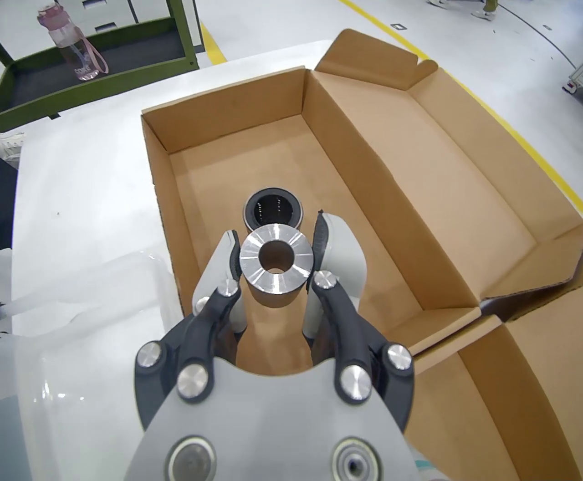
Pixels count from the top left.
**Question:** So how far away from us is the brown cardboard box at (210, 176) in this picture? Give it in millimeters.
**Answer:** Close to 279 mm.

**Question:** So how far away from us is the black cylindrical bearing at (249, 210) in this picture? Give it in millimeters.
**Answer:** Close to 184 mm.

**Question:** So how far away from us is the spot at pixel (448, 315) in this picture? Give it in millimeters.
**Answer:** Close to 170 mm.

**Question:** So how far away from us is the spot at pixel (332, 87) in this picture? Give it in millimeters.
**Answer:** Close to 258 mm.

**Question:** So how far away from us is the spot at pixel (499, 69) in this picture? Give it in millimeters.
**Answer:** Close to 1384 mm.

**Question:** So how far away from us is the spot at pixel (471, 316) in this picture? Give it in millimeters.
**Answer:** Close to 153 mm.

